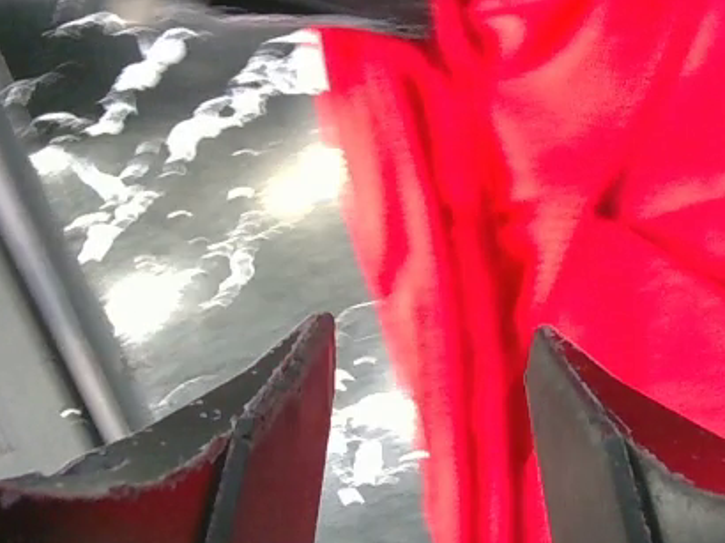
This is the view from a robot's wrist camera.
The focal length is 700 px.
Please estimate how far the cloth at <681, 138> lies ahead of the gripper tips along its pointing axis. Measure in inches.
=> 3.0 inches ahead.
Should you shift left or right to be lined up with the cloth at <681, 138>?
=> The answer is right.
